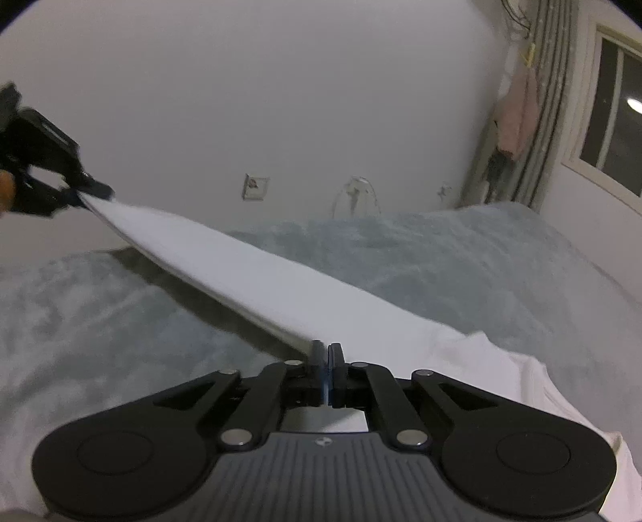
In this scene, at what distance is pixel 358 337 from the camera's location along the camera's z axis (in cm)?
18.9

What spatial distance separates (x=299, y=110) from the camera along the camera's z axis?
0.94 metres

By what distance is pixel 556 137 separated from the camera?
1.45 meters

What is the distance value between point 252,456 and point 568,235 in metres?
2.42

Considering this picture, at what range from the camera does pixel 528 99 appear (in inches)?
54.00

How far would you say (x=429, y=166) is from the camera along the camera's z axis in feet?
5.33

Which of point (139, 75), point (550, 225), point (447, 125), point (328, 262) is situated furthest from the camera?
point (447, 125)

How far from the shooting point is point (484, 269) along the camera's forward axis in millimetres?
404

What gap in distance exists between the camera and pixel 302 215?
47.94 inches

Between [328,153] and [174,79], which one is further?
[328,153]

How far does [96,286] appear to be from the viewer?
180mm

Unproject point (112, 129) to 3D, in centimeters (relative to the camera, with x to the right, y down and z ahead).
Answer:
(-58.6, -41.8, 59.6)

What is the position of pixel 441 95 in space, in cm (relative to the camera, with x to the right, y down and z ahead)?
(66.1, -103.1, 134.1)

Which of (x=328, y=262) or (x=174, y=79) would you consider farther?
(x=174, y=79)

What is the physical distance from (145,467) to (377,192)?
1517 mm

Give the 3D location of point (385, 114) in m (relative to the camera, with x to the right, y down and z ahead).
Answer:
(0.287, -0.756, 1.192)

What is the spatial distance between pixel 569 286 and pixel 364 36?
1.12m

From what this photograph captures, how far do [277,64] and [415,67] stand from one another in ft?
2.49

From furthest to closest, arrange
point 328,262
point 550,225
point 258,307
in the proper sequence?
1. point 550,225
2. point 328,262
3. point 258,307

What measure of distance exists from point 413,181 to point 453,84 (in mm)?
673

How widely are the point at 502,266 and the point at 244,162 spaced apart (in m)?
0.84

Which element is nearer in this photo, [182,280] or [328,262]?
[182,280]

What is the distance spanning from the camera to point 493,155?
1754 mm
